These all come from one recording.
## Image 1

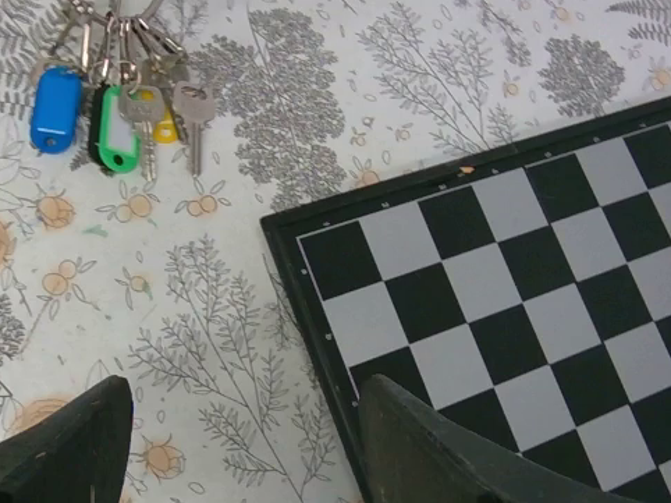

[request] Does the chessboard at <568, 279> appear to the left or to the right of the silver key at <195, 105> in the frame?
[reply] right
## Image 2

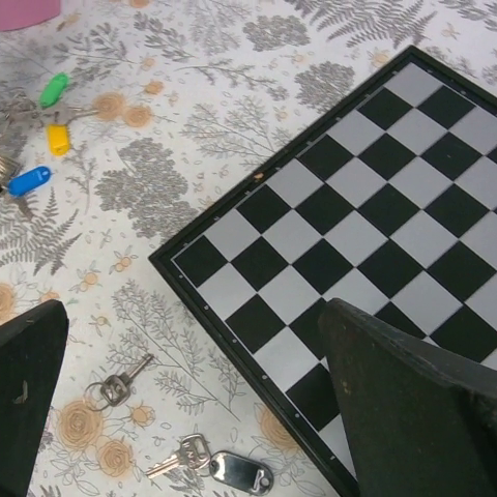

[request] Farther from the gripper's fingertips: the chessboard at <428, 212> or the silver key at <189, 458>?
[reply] chessboard
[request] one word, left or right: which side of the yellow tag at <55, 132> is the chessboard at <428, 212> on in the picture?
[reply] right
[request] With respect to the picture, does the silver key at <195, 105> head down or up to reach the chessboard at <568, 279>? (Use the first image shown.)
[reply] down
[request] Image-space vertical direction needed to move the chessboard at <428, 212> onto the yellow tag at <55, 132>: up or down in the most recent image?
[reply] up
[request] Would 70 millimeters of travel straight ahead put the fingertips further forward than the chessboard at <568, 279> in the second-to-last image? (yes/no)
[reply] No
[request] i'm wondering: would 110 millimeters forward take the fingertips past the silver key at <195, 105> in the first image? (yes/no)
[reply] No
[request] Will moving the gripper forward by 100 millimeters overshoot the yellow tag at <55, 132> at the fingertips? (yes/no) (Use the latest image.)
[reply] No
